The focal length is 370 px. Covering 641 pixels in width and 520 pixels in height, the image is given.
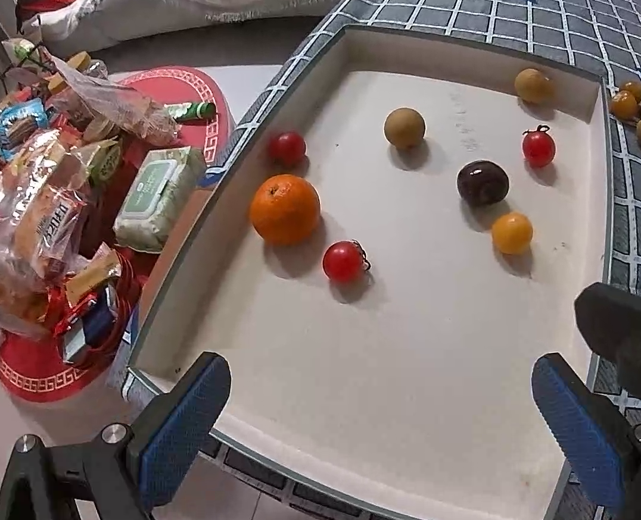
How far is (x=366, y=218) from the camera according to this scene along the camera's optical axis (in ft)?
0.677

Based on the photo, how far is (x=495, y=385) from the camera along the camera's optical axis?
0.153 meters

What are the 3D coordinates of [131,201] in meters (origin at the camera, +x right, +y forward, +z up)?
(-0.267, 0.461, 0.078)

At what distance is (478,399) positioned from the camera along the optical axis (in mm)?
153

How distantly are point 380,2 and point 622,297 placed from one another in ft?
1.285

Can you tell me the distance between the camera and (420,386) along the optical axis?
16.2 cm

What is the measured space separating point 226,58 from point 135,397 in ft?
4.735

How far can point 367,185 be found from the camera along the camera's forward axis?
0.216m

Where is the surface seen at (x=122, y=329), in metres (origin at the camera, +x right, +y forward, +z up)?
(-0.248, 0.403, -0.086)

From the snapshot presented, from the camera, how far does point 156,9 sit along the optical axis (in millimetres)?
1192

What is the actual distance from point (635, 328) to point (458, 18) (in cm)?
34.9

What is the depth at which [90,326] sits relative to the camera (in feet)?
1.306

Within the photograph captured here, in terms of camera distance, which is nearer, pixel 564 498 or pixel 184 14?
pixel 564 498

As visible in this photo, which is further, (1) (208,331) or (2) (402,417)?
(1) (208,331)

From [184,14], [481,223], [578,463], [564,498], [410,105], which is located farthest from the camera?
[184,14]

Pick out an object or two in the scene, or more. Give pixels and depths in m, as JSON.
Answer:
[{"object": "orange", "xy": [284, 207], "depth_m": 0.189}, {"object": "dark plum", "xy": [483, 182], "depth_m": 0.175}, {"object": "red cherry tomato", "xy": [341, 260], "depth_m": 0.181}, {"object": "yellow tomato", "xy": [513, 233], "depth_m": 0.165}, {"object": "white tray", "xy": [436, 438], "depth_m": 0.150}]

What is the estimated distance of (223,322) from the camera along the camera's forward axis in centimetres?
20.2

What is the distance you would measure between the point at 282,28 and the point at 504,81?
1.350 metres
